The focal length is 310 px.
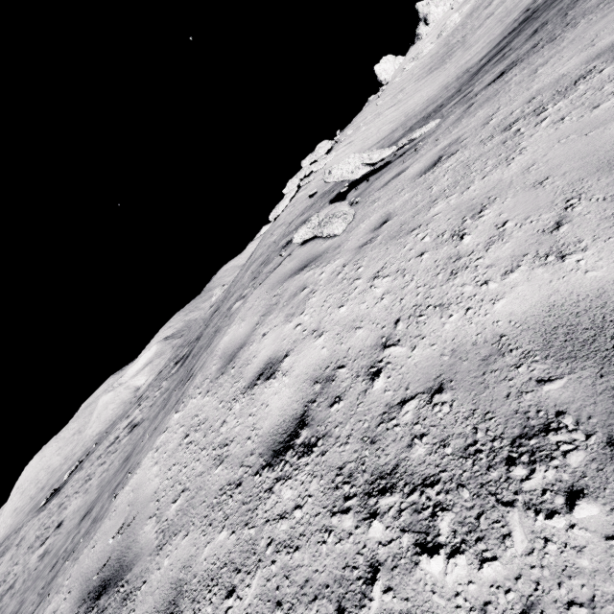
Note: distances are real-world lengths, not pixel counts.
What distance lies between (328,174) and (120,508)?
6.68m

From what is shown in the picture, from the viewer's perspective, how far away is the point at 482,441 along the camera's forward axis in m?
1.36

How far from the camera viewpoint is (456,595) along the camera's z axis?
41.8 inches

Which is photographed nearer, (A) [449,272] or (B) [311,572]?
(B) [311,572]

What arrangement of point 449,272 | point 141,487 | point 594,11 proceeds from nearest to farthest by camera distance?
point 449,272, point 141,487, point 594,11

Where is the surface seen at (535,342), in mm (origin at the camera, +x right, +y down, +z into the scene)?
(1135, 174, 1522)

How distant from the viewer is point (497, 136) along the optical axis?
3.55 m

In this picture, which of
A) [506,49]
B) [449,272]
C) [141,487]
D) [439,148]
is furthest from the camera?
[506,49]

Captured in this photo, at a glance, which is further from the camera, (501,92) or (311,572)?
(501,92)

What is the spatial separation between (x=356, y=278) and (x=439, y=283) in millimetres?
1064

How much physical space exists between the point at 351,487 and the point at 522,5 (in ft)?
82.3

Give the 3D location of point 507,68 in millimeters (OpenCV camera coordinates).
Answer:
(4245, -5060, 6516)

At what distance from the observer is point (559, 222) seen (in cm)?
189

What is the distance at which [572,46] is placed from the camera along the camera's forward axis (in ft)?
14.2

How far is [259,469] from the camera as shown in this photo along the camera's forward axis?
237 centimetres

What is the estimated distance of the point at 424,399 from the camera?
1.75m

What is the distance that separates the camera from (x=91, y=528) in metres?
5.20

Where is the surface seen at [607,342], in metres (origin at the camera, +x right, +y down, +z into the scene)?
(1.27, 0.15, 1.29)

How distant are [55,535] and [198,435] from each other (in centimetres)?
1574

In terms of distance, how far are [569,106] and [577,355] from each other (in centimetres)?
292

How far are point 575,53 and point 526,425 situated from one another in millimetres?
5347

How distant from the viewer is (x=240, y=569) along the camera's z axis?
1806mm

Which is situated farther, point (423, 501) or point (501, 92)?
point (501, 92)
